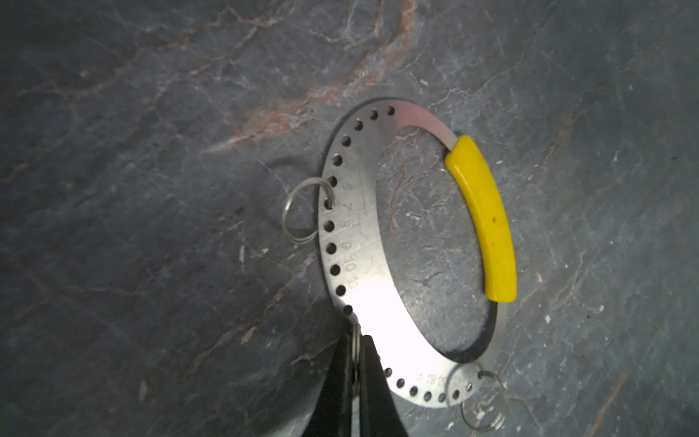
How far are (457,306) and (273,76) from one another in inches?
4.88

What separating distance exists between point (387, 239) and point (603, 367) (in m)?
0.184

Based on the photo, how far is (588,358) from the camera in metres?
0.157

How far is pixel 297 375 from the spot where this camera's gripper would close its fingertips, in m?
0.023

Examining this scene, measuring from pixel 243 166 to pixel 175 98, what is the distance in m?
0.028

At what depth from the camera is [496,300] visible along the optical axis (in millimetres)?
123

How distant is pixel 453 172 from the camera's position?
11.5 centimetres

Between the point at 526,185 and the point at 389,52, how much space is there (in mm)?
99

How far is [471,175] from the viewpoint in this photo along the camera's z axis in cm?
11.6

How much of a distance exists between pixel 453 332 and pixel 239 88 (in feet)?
0.443

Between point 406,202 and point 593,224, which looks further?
point 593,224

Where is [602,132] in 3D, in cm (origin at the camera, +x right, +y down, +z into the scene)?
(16.0, -4.7, 15.7)

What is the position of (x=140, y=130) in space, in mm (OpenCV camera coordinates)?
(-67, -24, 76)

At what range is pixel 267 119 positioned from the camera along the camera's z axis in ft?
0.291

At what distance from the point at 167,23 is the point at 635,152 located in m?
0.274

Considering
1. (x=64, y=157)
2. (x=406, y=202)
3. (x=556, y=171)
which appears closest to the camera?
(x=64, y=157)

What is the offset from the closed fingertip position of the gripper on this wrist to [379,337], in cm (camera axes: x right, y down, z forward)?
(1.1, -0.1, 1.0)

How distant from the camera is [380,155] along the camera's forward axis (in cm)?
10.4

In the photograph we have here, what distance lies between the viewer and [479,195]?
0.118 m

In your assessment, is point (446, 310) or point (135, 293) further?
point (446, 310)

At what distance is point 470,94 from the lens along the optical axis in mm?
120

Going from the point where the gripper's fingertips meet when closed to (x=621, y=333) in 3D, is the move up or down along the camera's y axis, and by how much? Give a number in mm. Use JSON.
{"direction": "down", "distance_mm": 29}

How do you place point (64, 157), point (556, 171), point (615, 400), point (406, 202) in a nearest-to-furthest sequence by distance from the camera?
1. point (64, 157)
2. point (406, 202)
3. point (556, 171)
4. point (615, 400)

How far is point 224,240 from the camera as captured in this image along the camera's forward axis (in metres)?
0.085

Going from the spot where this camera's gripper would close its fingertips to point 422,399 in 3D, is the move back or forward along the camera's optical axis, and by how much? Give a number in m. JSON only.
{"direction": "forward", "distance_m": 0.018}

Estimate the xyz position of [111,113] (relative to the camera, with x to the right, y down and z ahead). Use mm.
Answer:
(-73, -27, 74)
